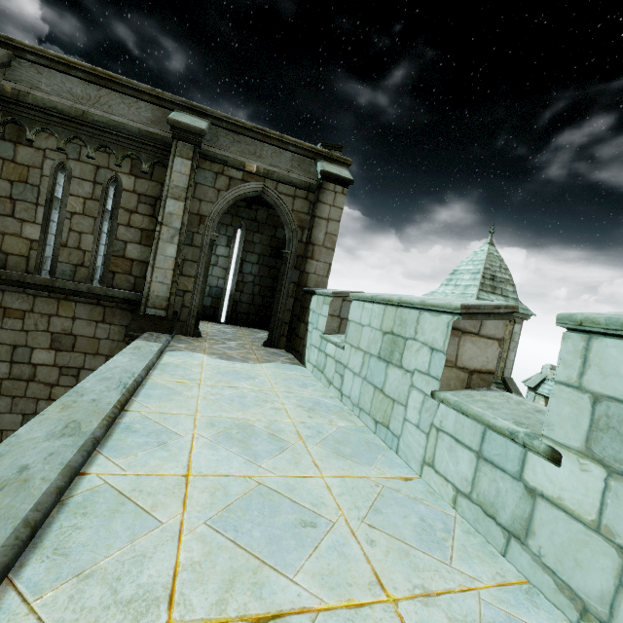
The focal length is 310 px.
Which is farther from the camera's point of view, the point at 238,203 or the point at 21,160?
the point at 238,203

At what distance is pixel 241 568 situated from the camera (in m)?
1.61

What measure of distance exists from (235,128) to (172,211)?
250cm

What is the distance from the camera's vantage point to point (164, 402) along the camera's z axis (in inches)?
136

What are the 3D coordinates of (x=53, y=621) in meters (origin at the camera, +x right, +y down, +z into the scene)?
(-1.02, 1.22, 1.23)

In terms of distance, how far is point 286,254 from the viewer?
798cm

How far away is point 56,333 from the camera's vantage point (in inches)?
268

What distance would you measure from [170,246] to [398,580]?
704 cm

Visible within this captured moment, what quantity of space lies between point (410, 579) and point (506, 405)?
1533 mm

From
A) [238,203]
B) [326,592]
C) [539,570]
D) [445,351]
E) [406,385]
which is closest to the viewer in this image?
[326,592]

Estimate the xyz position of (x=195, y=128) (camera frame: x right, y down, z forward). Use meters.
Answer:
(-2.45, -3.86, 6.56)

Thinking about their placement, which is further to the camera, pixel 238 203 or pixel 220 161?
pixel 238 203

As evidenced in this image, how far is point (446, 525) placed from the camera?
2293 millimetres

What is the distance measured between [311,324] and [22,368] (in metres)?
6.27

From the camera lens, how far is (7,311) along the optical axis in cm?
651

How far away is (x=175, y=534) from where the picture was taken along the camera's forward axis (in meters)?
1.74

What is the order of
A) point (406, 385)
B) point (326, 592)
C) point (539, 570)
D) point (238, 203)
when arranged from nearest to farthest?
point (326, 592)
point (539, 570)
point (406, 385)
point (238, 203)

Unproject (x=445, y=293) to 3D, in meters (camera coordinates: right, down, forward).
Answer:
(10.50, -1.41, 24.44)

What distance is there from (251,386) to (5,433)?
6266 mm

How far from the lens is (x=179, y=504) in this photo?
1977 millimetres

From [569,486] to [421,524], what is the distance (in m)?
0.99

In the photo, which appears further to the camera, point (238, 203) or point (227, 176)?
point (238, 203)

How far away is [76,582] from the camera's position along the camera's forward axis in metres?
1.39
